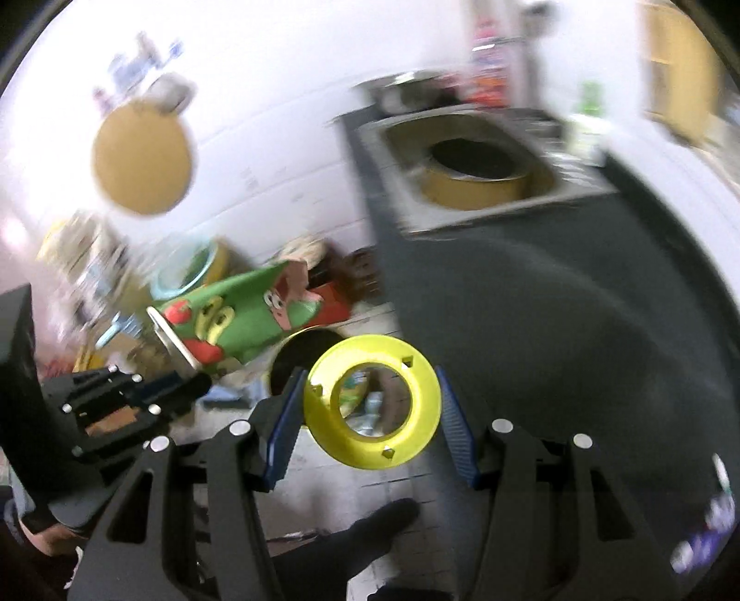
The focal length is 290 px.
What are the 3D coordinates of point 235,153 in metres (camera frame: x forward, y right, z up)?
(0.810, -0.480, 0.525)

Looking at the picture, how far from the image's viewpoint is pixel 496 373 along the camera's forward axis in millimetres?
262

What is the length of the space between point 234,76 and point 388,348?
3.171ft

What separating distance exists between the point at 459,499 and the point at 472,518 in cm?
2.4

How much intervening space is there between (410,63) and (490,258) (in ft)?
2.52

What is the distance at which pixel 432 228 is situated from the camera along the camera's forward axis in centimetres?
38.3

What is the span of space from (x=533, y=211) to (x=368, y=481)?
0.94 meters

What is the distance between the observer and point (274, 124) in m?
0.76

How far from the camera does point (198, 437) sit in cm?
108.3

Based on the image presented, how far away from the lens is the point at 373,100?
0.65 metres

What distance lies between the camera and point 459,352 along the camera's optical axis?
0.28 m

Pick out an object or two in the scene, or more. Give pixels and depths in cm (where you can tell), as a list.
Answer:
- purple wrapper (702, 546)
- yellow plastic ring (373, 402)
- black counter (578, 324): 26.1 cm

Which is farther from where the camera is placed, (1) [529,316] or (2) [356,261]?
(2) [356,261]

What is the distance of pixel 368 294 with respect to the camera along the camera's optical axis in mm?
1196

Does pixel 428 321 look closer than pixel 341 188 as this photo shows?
Yes

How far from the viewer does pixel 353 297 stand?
1.24 m

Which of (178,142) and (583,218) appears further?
(178,142)

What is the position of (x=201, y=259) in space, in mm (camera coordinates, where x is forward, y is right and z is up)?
(936, -653, 166)
